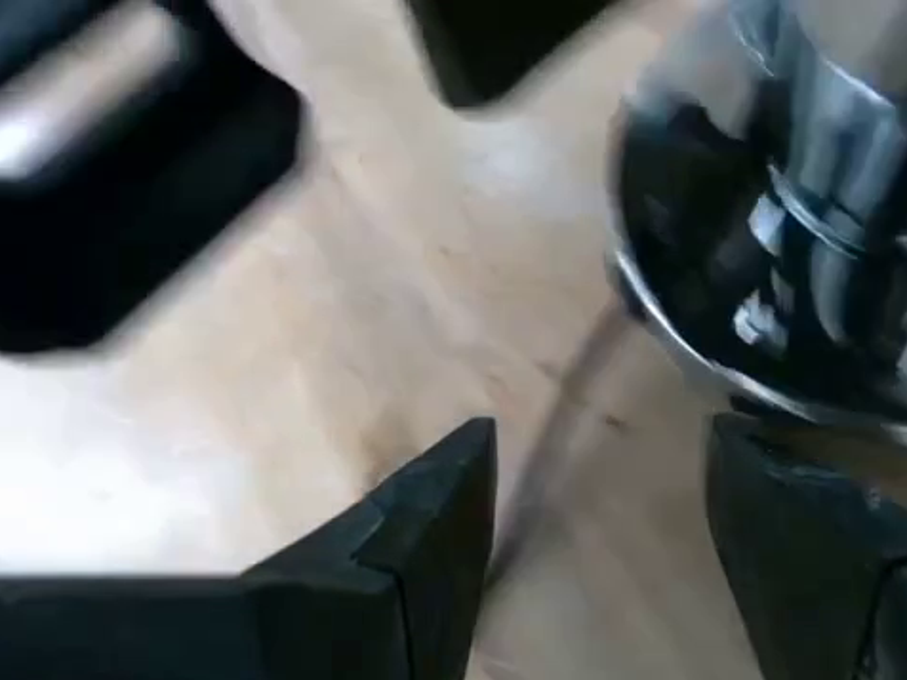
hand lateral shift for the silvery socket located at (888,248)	right by 1.6 inches
